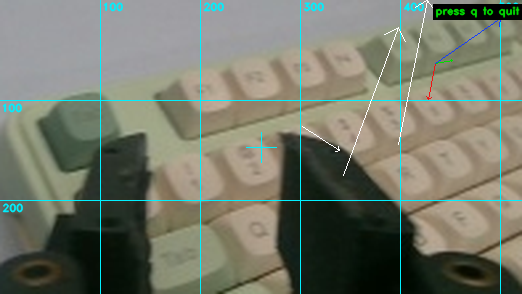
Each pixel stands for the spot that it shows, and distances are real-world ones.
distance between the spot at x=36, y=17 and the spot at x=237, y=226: 14.6 centimeters.
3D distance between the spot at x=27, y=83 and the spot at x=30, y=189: 7.8 centimeters.
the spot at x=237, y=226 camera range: 14.5 centimeters.
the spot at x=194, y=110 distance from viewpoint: 16.4 centimeters.
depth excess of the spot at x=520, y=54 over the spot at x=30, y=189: 12.0 centimeters.
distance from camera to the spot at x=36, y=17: 23.3 centimeters.
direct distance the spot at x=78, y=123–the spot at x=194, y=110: 3.5 centimeters.
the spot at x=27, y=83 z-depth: 20.5 centimeters.
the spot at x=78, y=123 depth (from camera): 14.5 centimeters.
